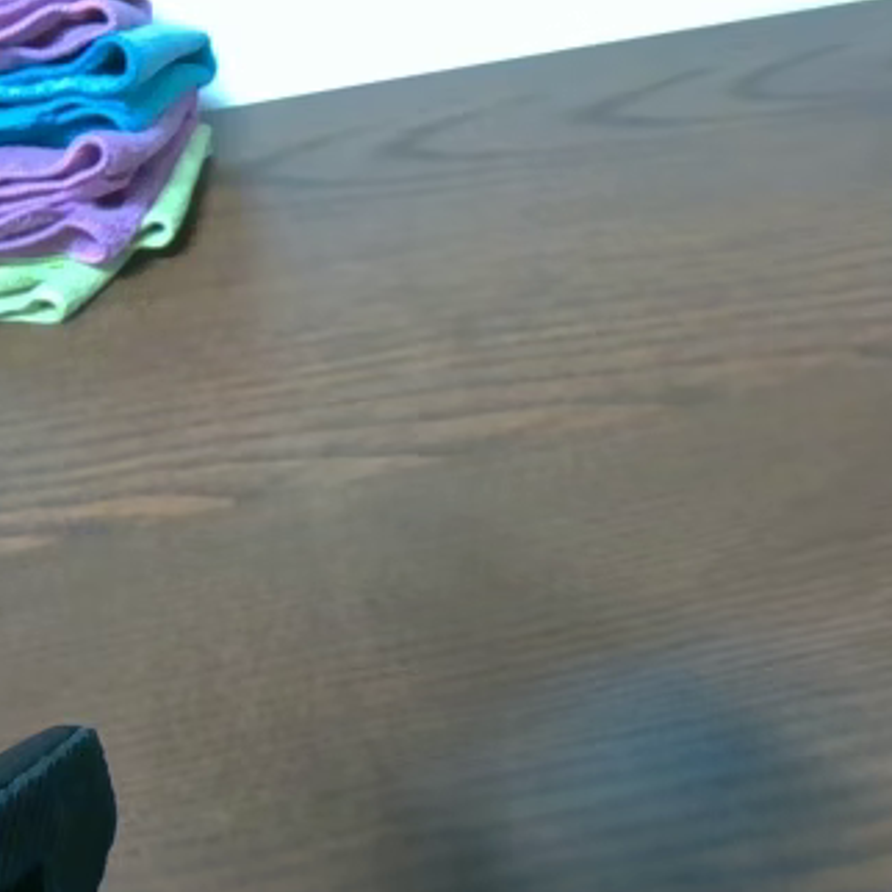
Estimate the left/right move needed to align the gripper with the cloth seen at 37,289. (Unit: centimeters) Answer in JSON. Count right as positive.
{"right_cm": -21.6}

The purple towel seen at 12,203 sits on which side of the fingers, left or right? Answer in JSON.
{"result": "left"}

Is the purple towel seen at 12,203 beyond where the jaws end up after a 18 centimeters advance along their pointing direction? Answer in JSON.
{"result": true}

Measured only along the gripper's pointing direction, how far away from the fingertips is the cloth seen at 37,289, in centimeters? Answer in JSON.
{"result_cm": 32.8}

